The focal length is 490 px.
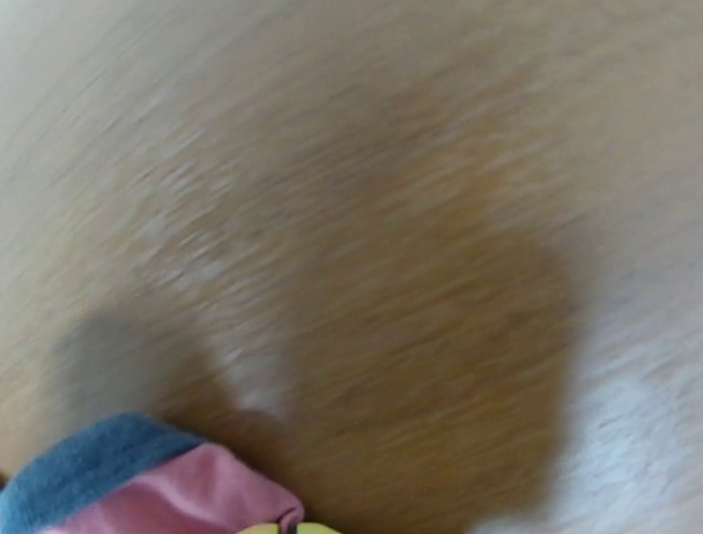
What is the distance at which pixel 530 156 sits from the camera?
0.231 ft

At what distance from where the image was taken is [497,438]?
0.080 meters

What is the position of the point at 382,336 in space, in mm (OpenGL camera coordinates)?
(5, -12, -82)

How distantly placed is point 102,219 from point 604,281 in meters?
0.096

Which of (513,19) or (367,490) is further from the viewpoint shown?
(367,490)

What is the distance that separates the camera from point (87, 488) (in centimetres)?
8.4

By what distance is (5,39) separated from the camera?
90 millimetres

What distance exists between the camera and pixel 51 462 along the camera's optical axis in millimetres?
87

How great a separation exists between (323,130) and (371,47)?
1.6 centimetres

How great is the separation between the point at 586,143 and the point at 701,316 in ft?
0.120

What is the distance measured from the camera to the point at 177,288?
89mm

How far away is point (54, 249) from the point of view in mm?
96

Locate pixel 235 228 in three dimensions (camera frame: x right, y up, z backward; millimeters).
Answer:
(-20, 7, -84)

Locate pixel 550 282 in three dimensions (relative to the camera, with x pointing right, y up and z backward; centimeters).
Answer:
(3.2, -0.2, -7.3)

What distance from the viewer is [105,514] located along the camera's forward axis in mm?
81

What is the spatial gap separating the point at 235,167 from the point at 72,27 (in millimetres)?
55

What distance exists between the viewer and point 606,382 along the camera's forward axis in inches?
2.89

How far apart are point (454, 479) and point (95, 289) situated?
8.4cm

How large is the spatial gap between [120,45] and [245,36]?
0.029 m
